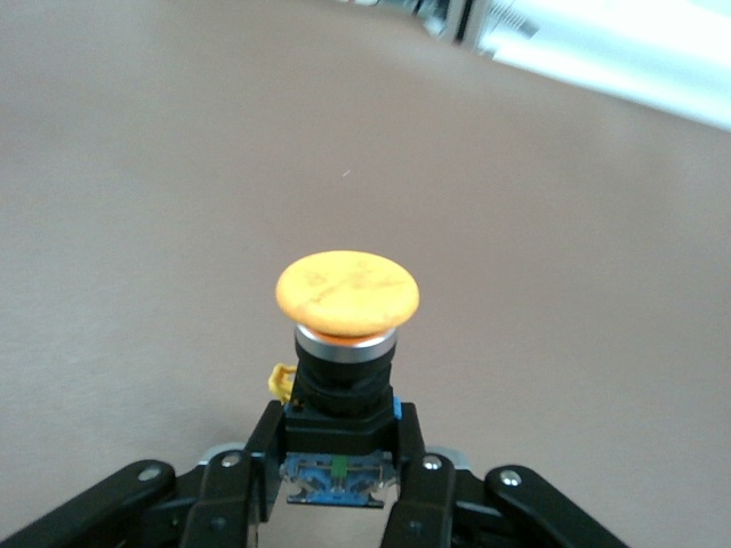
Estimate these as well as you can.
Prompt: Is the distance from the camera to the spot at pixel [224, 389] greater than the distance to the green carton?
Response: Green carton not found.

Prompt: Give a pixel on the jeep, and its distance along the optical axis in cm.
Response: Not in view.

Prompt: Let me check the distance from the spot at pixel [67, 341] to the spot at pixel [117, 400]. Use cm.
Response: 4.9

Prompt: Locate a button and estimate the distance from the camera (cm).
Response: [348, 292], 11.7 cm

